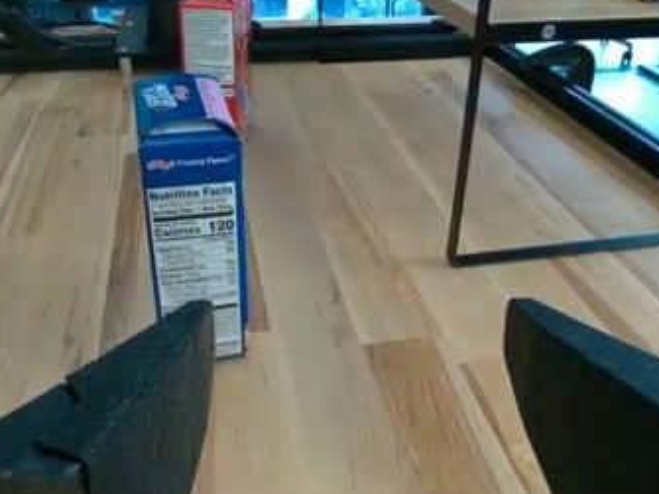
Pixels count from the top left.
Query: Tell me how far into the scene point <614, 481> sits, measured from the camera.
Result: I'd estimate 0.077 meters.
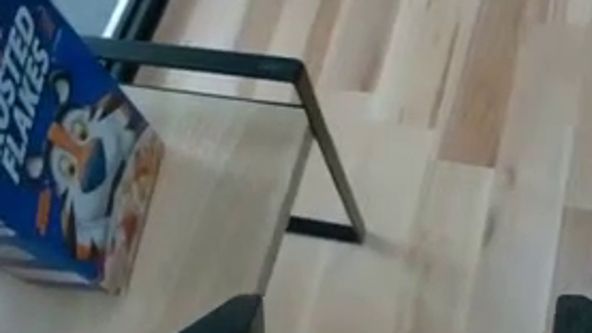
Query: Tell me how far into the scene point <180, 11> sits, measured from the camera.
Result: I'd estimate 0.563 meters.
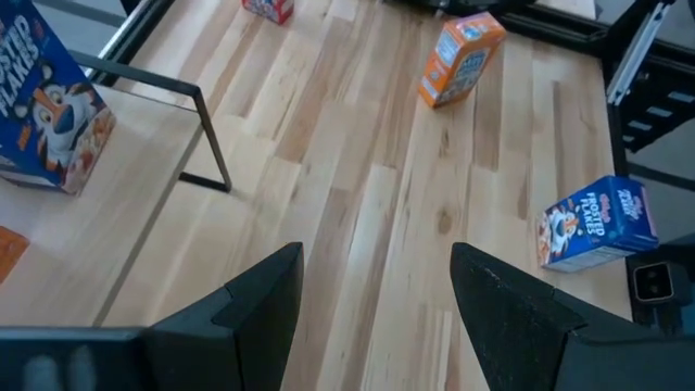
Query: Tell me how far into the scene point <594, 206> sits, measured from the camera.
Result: I'd estimate 0.376 meters.
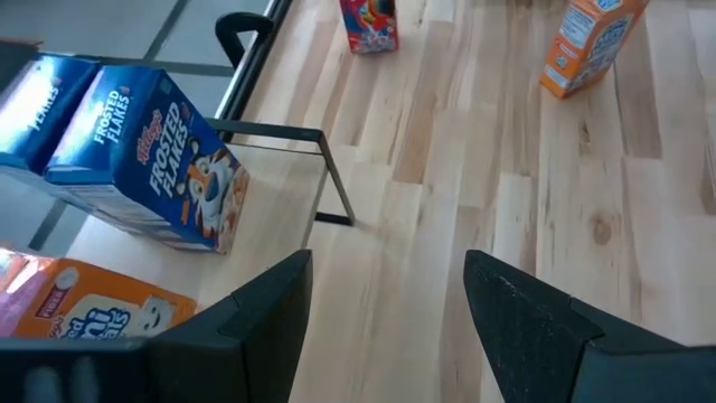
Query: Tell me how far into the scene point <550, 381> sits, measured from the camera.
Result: I'd estimate 0.066 meters.
